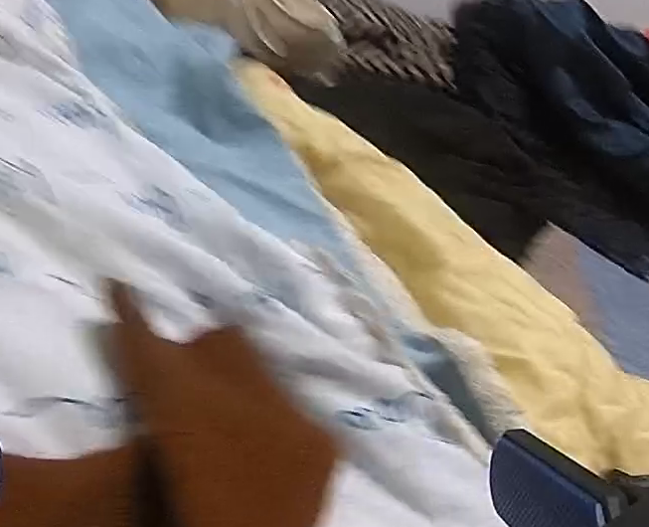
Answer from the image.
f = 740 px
point (405, 208) camera depth	0.367 metres
direct distance point (461, 142)–point (385, 94)	0.066 metres
direct distance point (425, 30)–point (407, 458)	0.676 metres
point (385, 94) behind point (424, 430) (depth)	0.294 metres
point (396, 213) z distance from camera	0.365 metres
